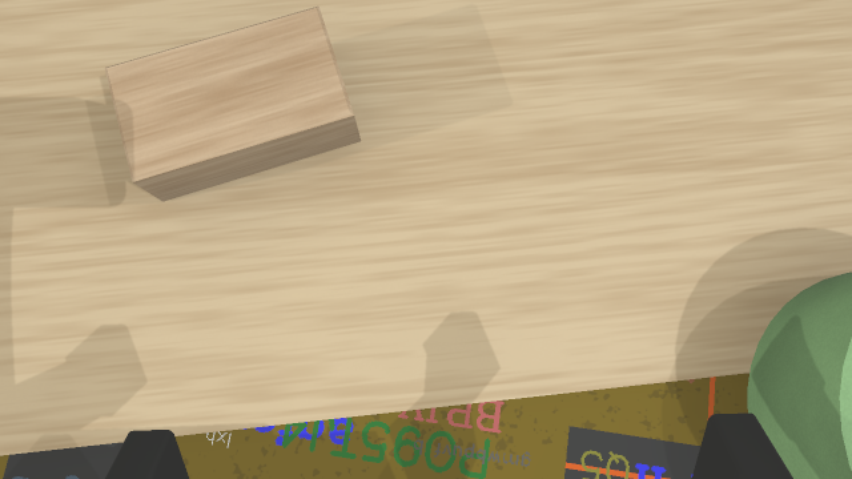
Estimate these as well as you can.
Query: how much sideways and how much vertical for the gripper to target the point at (569, 72)
(in cm)
Result: Right 5.2 centimeters and up 4.0 centimeters
Query: how much sideways and how much vertical for the gripper to target the block
(in cm)
Result: Left 6.6 centimeters and up 3.9 centimeters
Query: how much sideways and how much vertical for the gripper to target the point at (317, 45)
(in cm)
Result: Left 3.9 centimeters and up 5.5 centimeters
